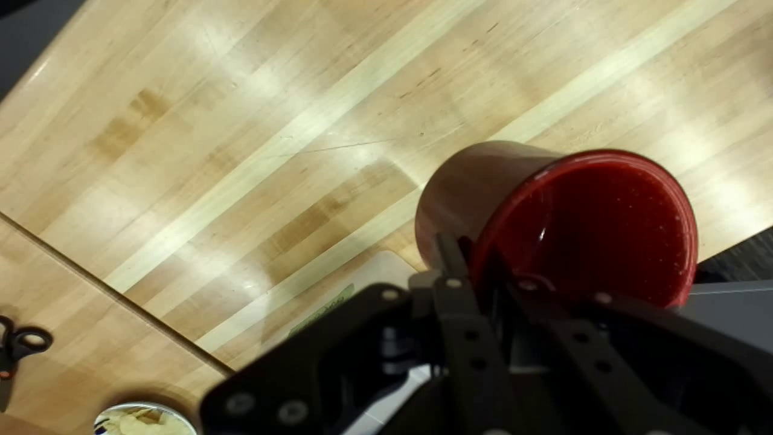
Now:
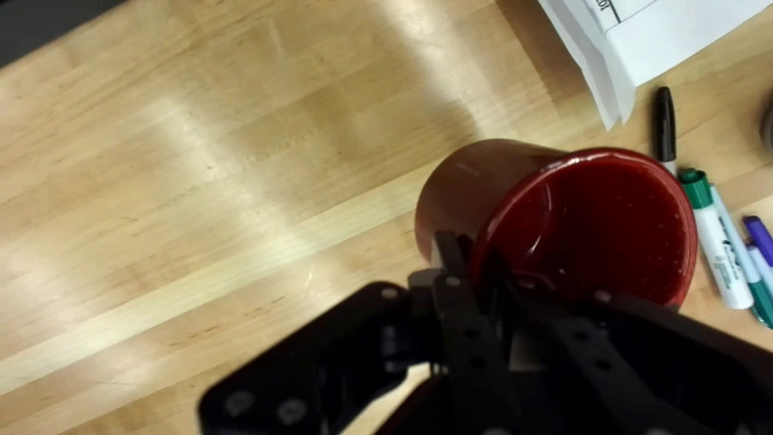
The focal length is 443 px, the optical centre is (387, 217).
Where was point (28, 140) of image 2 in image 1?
out of view
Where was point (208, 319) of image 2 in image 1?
[428, 62]
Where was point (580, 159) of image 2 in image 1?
moved
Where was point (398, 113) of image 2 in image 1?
out of view
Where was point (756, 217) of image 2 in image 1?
out of view
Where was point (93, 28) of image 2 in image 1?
out of view
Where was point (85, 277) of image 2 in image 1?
[320, 43]
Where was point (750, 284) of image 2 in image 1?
out of view
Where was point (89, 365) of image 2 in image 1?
[333, 130]
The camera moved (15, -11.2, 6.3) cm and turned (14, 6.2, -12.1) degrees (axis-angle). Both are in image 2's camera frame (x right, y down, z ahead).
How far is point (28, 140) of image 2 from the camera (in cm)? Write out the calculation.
Same point in image 1: out of view, so can't triangulate
Depth ≈ 30.0 cm
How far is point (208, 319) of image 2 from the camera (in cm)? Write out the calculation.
Same point in image 1: (428, 62)
Lens distortion: small
With the camera's turn undone = (428, 62) rotated by (-14, -6.2, 12.1) degrees = (398, 182)
Disparity in x = 398 - 208 = 190 px
Pixels from centre = 398 - 387 = 11 px
Depth = (focal length · move right - pixels from centre · move ahead) / disparity = (443 · 15 - 11 · 6.3) / 190 = (6645 - 69.3) / 190 = 6575.7 / 190 = 34.6 cm
